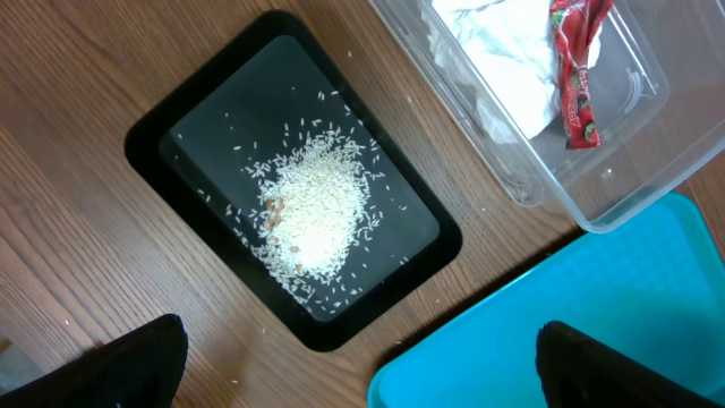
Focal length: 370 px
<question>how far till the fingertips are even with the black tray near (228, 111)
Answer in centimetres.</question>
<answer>around 27.6cm</answer>
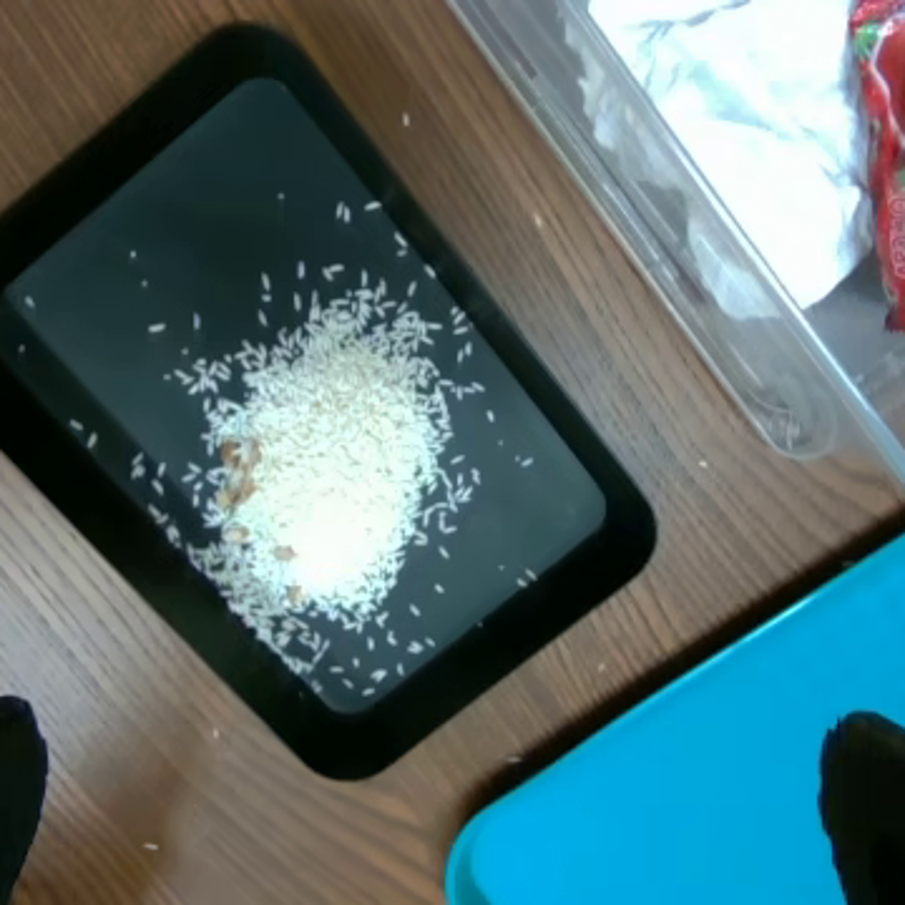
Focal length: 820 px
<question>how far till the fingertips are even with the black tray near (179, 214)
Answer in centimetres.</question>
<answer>around 28.1cm</answer>
